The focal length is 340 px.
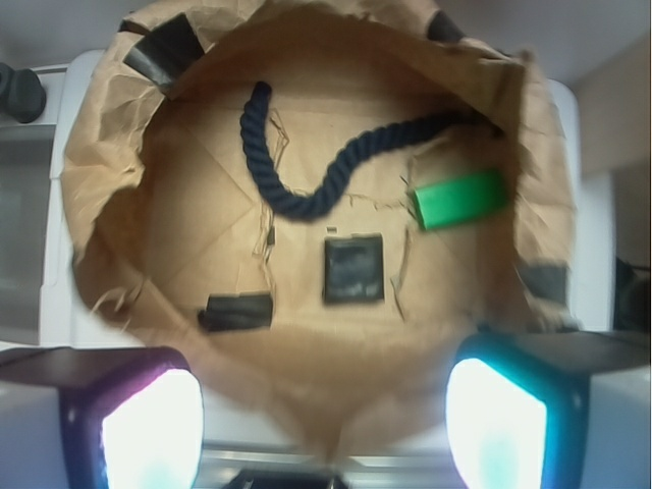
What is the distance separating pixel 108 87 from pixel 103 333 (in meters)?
0.18

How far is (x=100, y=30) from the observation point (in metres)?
0.24

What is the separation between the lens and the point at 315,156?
253mm

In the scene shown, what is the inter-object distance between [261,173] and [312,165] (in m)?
0.04

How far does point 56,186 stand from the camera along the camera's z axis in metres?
0.25

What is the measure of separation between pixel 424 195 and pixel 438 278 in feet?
0.21

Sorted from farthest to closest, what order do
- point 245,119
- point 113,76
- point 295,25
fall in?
point 245,119, point 295,25, point 113,76

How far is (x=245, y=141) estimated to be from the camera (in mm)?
234

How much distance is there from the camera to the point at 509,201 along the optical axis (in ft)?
0.75

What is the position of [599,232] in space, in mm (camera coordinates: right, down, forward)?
(233, -13, 252)

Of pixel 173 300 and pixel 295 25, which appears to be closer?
pixel 295 25

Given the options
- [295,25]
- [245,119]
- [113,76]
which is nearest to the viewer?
[113,76]

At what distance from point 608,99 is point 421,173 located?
144 mm

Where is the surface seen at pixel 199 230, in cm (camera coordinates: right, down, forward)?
(-8.2, -1.4, 24.7)

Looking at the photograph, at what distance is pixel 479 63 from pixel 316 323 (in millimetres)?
187

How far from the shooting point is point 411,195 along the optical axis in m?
0.25

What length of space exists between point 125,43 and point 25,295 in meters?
0.22

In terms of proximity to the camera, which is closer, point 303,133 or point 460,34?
point 460,34

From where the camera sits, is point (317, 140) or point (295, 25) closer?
point (295, 25)

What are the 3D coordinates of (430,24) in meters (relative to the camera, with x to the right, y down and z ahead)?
(0.058, -0.108, 0.154)

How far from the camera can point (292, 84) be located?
249 mm

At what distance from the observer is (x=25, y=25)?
0.23 m

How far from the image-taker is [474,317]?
243 millimetres
